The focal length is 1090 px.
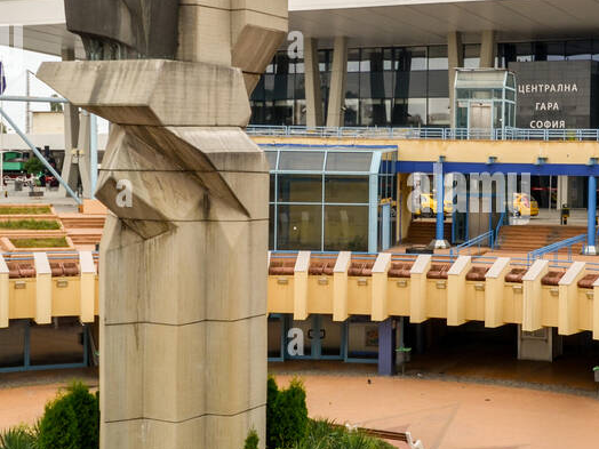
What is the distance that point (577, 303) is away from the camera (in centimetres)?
2844

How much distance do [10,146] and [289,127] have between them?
104ft

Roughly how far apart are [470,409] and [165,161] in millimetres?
14516

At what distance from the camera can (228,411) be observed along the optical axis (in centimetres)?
1657

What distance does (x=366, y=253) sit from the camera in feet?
123

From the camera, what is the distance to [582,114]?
169 ft

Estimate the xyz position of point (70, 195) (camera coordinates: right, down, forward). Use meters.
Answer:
(-10.35, -1.29, 52.30)

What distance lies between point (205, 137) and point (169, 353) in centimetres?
317

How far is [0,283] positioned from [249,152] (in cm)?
1566

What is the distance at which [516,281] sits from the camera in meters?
30.1

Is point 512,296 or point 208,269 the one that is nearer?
point 208,269

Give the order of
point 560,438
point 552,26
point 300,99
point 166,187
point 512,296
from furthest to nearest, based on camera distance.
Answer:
1. point 300,99
2. point 552,26
3. point 512,296
4. point 560,438
5. point 166,187

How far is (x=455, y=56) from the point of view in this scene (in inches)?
2217

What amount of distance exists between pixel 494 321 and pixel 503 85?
18.5m

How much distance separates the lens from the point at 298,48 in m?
63.0

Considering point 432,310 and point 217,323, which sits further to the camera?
point 432,310

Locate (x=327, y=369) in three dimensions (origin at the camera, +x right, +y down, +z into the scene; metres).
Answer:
(0.89, 4.52, 34.09)

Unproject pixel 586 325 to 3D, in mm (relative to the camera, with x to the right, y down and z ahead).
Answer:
(7615, 2678, 28204)

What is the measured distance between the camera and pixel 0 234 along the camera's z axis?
39608 millimetres

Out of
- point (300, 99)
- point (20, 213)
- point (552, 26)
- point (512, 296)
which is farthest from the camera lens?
point (300, 99)

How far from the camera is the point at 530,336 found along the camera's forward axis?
3576 cm

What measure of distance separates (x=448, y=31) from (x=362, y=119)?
778 centimetres

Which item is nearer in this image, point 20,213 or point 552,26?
point 20,213
